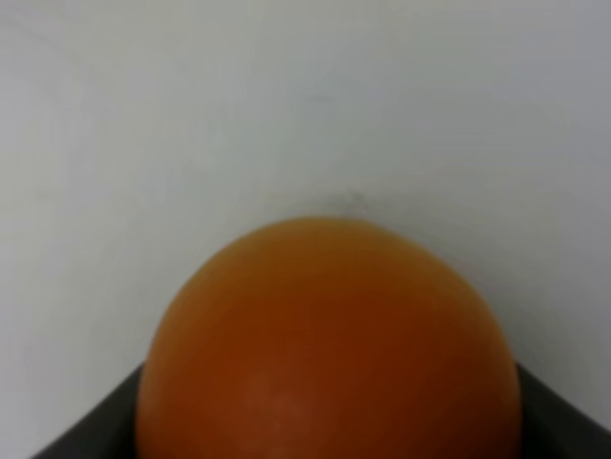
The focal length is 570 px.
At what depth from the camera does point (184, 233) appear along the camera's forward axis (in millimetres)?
117

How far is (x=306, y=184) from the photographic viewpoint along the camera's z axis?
115mm

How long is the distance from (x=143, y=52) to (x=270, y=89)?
25mm

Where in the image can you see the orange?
(329,336)

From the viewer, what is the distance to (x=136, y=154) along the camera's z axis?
0.372 feet

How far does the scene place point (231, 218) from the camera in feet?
0.382

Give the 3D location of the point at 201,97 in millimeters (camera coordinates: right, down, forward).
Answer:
(-20, -26, 112)

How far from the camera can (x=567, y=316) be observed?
122mm

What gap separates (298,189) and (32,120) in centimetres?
5.3

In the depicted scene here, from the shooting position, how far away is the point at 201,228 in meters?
0.117

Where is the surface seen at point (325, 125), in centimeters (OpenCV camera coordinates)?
(0.4, -2.1, 11.3)

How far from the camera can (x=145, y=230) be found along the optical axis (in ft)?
0.382

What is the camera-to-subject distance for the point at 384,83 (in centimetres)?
11.2

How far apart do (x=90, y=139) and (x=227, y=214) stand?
0.030m

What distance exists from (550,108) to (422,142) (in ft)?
0.083
